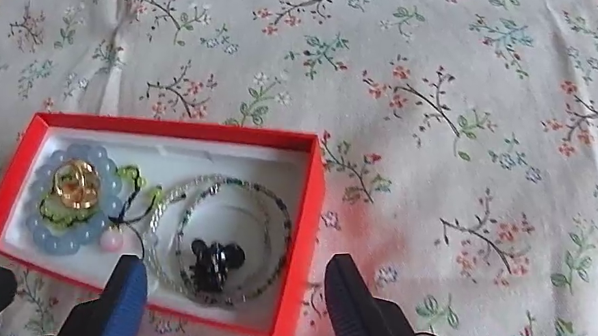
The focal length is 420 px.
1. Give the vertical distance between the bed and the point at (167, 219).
about 1.1 inches
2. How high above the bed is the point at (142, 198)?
about 1.2 inches
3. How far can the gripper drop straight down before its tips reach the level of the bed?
about 3.4 inches
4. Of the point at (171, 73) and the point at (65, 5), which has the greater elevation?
the point at (65, 5)
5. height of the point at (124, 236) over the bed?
about 1.3 inches
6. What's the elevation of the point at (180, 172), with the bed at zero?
about 1.2 inches
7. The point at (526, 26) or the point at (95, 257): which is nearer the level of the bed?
the point at (526, 26)
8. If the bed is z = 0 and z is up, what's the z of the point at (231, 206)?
about 1.1 inches
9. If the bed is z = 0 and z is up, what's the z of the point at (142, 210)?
about 1.2 inches
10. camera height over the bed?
about 8.4 inches
